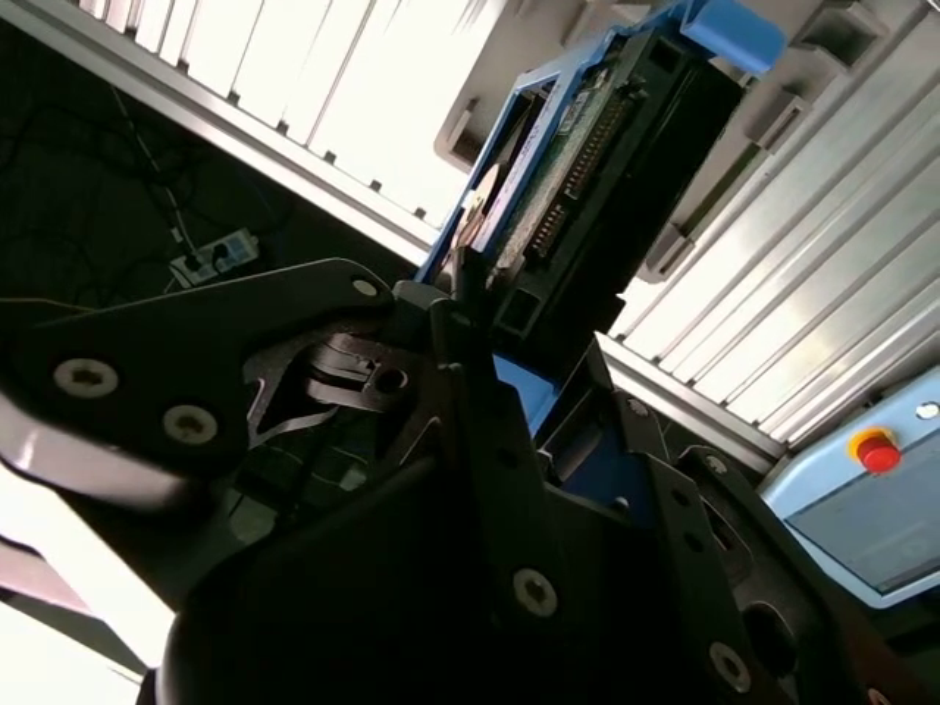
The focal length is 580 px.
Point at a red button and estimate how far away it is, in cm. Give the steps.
Location: (879, 454)
Endpoints: (865, 439), (891, 469)
Apparent size = sqrt((891 - 865)^2 + (469 - 439)^2) = 40 px
Physical size: about 3.1 cm
Distance from the camera = focal length * physical size / apparent size = 580 * 3.1 / 40 = 45.0 cm
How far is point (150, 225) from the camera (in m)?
1.33
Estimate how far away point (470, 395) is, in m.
0.10
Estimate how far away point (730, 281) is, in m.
0.46
